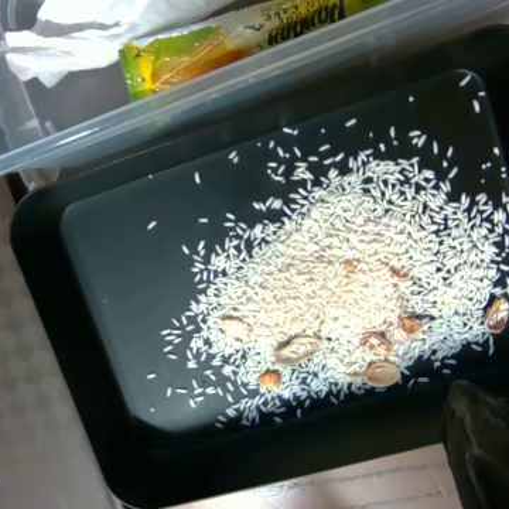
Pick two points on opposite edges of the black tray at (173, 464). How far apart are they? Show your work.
True size ≈ 20.0 cm
Opposite edges: (268, 103), (370, 456)
Apparent size = √((370 - 268)² + (456 - 103)²) = 367 px
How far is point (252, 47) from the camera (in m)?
0.227
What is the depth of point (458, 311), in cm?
25.7
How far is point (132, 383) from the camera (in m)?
0.285
